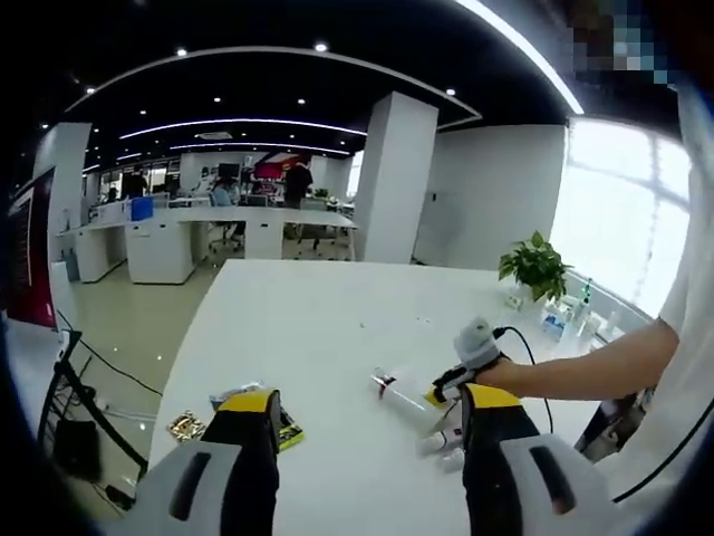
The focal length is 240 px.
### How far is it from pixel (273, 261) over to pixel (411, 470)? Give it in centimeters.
Approximately 99.8 centimeters

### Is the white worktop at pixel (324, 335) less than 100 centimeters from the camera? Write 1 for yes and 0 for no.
1

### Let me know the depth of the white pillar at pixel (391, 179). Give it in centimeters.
Approximately 268.8 centimeters

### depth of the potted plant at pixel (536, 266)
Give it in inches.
Approximately 33.5 inches

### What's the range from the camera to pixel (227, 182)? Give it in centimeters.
Approximately 293.9 centimeters

